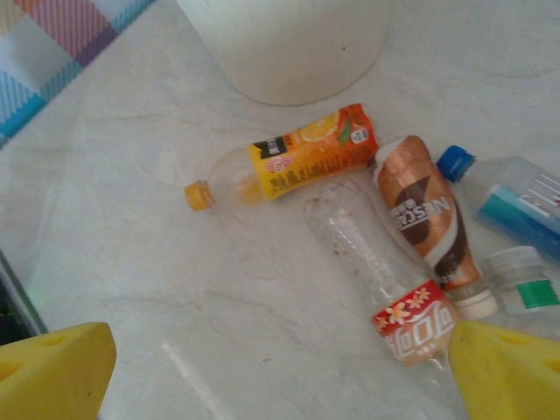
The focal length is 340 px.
Along the tool axis, the brown-labelled bottle located at (424, 212) sits beyond the tool tip by 18.8 cm.
The green label located at (537, 293) is located 25.5 cm from the end effector's fingertips.
In the photo, the brown-labelled bottle located at (424, 212) is found to the right of the gripper.
